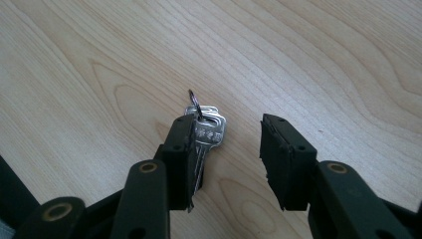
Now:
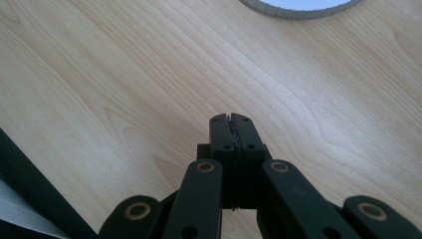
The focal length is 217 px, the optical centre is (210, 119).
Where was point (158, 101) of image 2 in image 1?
[163, 47]
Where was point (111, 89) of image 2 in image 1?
[101, 35]
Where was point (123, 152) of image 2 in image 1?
[113, 119]
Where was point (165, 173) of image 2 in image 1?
hidden
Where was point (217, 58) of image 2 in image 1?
out of view
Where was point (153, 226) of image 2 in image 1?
on the gripper
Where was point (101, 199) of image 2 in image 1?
[77, 187]
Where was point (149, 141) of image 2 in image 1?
[149, 102]
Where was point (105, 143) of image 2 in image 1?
[89, 108]
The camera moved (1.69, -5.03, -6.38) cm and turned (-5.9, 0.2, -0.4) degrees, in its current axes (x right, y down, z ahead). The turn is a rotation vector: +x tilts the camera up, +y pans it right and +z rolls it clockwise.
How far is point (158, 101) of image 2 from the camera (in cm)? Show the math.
Match in image 1: (163, 47)
Lens distortion: small
With the camera's turn undone = (163, 47) rotated by (5.9, -0.2, 0.4) degrees = (161, 21)
Shift in y = 21 - 101 = -80 px
Pixels from centre = 21 - 119 = -98 px
Depth = (focal length * move down - pixels from centre * move ahead) / shift = (217 * (-5.03) - (-98) * (-6.38)) / (-80) = (-1091.51 - 625.24) / (-80) = -1716.75 / (-80) = 21.5 cm
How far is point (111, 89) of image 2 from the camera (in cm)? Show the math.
Match in image 1: (101, 35)
Lens distortion: small
With the camera's turn undone = (101, 35) rotated by (5.9, -0.2, 0.4) degrees = (96, 7)
Shift in y = 7 - 89 = -82 px
Pixels from centre = 7 - 119 = -112 px
Depth = (focal length * move down - pixels from centre * move ahead) / shift = (217 * (-5.03) - (-112) * (-6.38)) / (-82) = (-1091.51 - 714.56) / (-82) = -1806.07 / (-82) = 22.0 cm
